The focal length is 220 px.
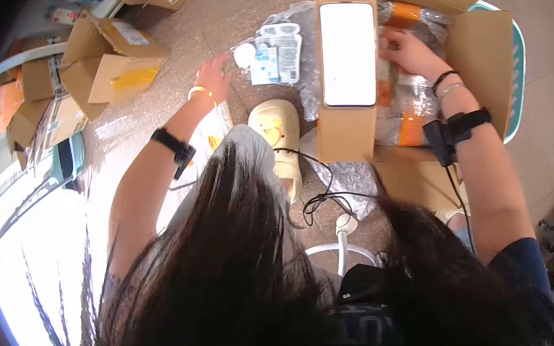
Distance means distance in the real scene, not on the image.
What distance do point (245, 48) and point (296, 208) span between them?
0.432 metres

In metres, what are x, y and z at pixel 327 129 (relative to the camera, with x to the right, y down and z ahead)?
(0.075, -0.065, 0.321)

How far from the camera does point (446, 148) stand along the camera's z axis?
0.776 feet

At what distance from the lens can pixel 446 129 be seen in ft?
0.752

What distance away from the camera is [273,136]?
43.2cm

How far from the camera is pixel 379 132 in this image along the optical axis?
36.2 centimetres

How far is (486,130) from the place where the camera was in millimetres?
167

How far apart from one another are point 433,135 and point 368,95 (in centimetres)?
11.2

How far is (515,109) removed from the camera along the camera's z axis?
257 mm

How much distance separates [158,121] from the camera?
0.545 m

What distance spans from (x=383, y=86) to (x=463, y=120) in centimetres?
16.7

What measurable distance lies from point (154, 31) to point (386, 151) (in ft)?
2.095

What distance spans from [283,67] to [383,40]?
0.215 m

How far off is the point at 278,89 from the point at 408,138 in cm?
29.7

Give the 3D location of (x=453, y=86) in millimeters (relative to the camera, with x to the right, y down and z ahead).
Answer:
(222, -117, 201)

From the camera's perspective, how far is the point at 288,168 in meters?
0.448

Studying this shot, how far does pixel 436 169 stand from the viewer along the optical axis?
0.301 metres

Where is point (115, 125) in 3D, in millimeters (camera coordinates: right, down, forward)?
(-528, -152, 557)
